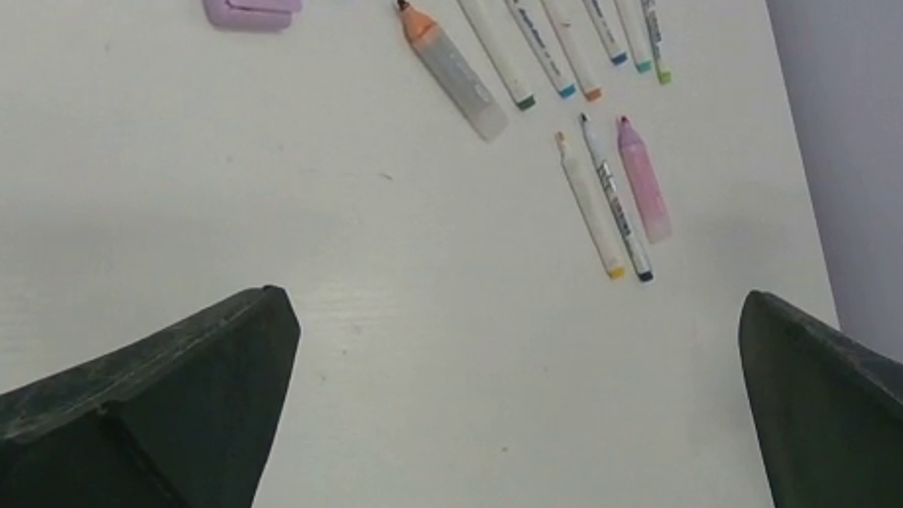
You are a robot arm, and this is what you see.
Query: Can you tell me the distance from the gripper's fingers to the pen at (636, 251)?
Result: approx. 43.7 cm
